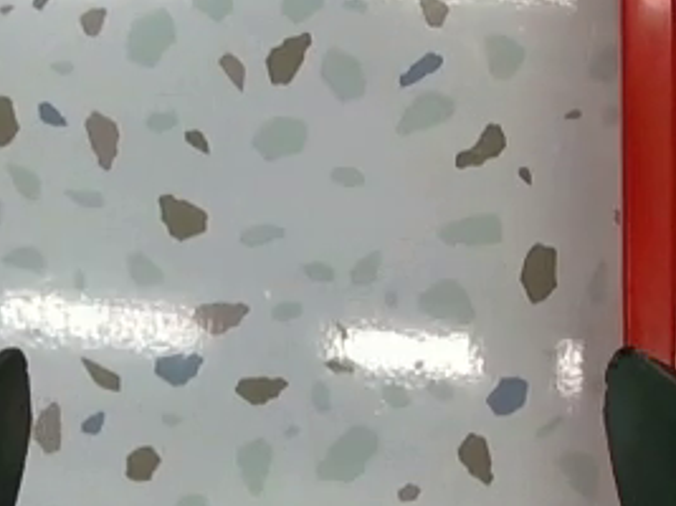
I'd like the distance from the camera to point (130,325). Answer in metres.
0.371 metres
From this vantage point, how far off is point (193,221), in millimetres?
360 millimetres
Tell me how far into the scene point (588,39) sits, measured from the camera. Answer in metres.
0.327 metres
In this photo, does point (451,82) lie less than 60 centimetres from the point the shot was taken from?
yes
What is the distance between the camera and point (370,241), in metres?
0.351 metres
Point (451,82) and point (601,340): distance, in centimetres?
10.2 centimetres
